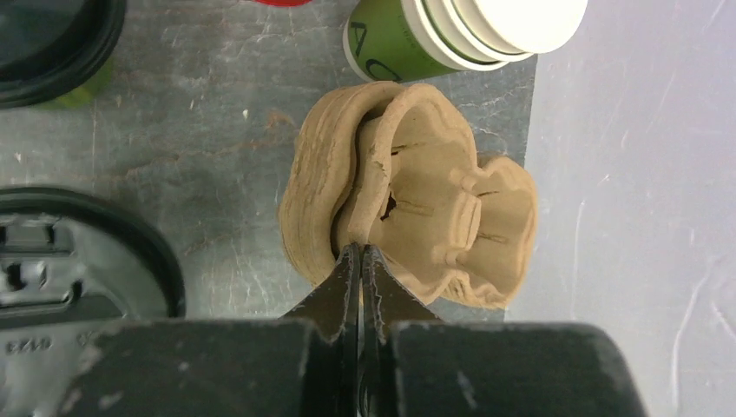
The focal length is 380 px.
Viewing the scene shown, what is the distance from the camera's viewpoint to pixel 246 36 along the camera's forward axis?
0.821 feet

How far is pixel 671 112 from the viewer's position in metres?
0.32

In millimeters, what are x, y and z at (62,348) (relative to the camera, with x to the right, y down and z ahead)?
(-98, 45, 120)

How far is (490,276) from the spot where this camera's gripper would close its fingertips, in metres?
0.11

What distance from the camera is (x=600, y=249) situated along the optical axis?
359mm

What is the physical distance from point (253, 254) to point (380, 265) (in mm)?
170

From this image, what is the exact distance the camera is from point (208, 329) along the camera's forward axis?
3.4cm

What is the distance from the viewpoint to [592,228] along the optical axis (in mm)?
367

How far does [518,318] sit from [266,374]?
0.46 metres

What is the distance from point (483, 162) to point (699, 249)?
0.738 feet

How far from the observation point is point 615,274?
34.4 cm

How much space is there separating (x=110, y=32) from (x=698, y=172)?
391 mm

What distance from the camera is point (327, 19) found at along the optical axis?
0.28 metres

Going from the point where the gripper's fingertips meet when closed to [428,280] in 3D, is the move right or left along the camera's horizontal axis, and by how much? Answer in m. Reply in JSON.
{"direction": "right", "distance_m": 0.032}

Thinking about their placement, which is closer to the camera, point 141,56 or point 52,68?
point 52,68

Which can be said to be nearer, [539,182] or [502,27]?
[502,27]

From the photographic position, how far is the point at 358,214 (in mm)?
148

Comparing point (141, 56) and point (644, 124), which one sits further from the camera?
point (644, 124)

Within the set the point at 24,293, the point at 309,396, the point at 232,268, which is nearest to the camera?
the point at 309,396

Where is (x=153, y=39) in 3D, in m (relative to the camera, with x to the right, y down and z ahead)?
(-0.129, -0.103, 0.225)

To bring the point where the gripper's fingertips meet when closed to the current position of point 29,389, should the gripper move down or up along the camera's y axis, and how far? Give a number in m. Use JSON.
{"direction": "down", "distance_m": 0.040}

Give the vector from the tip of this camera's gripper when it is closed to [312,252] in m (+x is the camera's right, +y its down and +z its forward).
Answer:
(-0.021, 0.001, 0.010)

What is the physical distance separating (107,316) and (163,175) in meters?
0.13

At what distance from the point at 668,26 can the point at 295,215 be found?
1.210 ft

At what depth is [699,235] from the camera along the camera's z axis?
291mm

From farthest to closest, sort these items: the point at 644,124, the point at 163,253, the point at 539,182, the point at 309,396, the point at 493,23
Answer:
the point at 539,182
the point at 644,124
the point at 493,23
the point at 163,253
the point at 309,396

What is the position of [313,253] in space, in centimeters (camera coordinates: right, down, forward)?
(-2.2, 1.8, 15.9)
